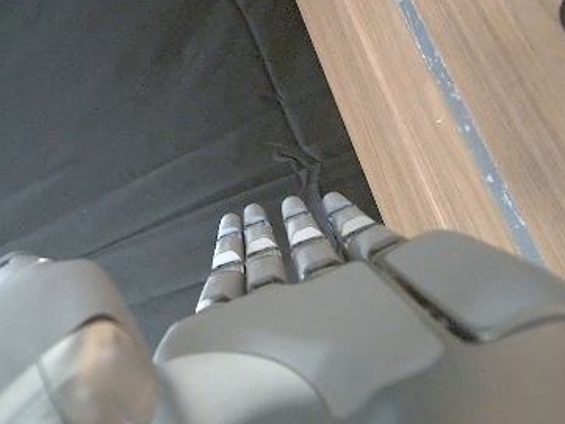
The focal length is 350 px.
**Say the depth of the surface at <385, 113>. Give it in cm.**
About 41.3 cm

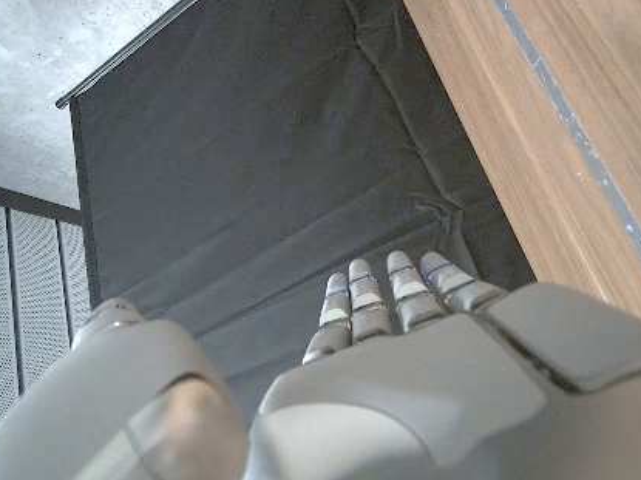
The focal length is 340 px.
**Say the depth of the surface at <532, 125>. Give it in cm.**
About 36.2 cm

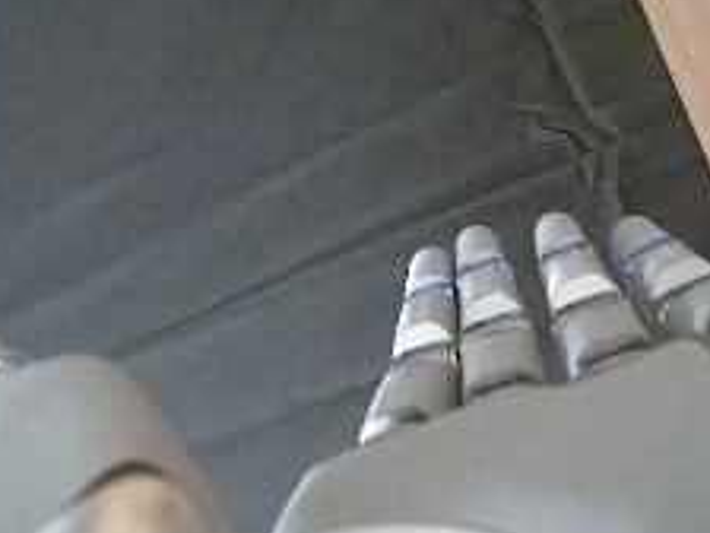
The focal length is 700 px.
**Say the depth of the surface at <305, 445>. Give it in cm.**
About 58.9 cm

